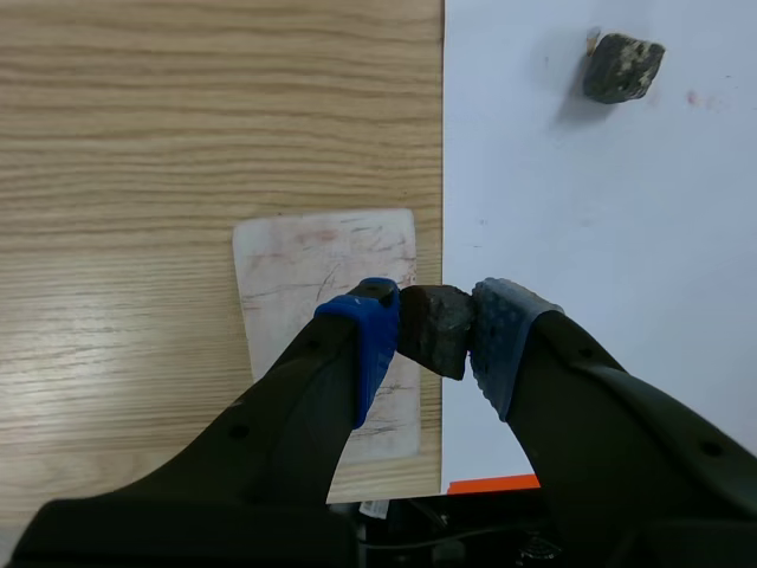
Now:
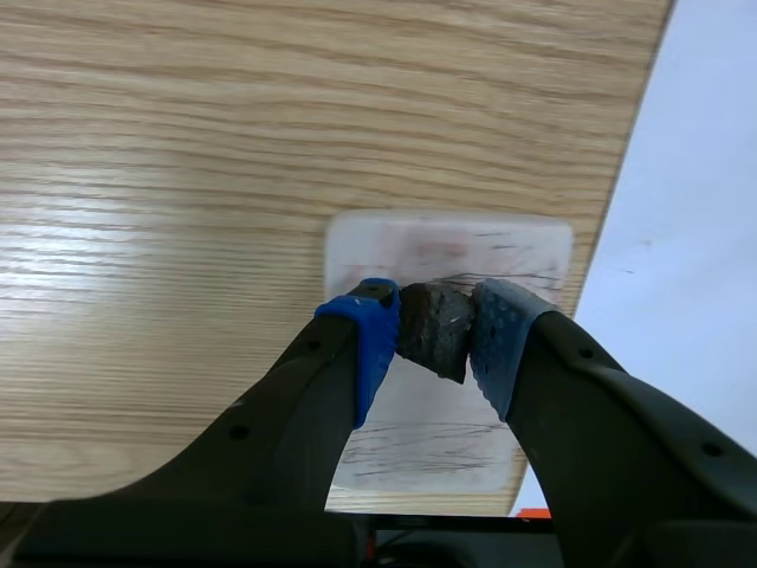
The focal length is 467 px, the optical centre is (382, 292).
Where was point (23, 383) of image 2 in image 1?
[5, 400]
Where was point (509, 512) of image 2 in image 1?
[440, 489]
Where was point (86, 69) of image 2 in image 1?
[57, 139]
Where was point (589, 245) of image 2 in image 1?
[438, 229]
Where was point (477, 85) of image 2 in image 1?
[327, 121]
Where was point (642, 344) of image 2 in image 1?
hidden
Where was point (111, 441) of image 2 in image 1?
[81, 451]
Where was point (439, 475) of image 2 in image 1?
[360, 441]
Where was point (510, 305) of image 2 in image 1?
on the gripper
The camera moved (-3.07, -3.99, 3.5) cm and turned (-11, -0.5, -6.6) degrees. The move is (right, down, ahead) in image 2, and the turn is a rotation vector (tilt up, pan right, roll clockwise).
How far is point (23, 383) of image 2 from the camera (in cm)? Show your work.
In image 1: (5, 400)
Lens distortion: small
Corrected for the turn = (5, 400) rotated by (11, 0.5, 6.6) degrees = (13, 266)
Parallax in y = 266 − 383 = -117 px
Pixels from centre = 266 − 292 = -26 px
Depth = (focal length × move down − pixels from centre × move ahead) / parallax = (467 × (-3.99) − (-26) × 3.5) / (-117) = (-1863.33 − (-91)) / (-117) = -1772.33 / (-117) = 15.1 cm
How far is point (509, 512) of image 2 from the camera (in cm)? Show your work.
In image 1: (440, 489)
Lens distortion: small
Corrected for the turn = (440, 489) rotated by (11, 0.5, 6.6) degrees = (424, 396)
Parallax in y = 396 − 512 = -116 px
Pixels from centre = 396 − 292 = 104 px
Depth = (focal length × move down − pixels from centre × move ahead) / parallax = (467 × (-3.99) − 104 × 3.5) / (-116) = (-1863.33 − 364) / (-116) = -2227.33 / (-116) = 19.2 cm
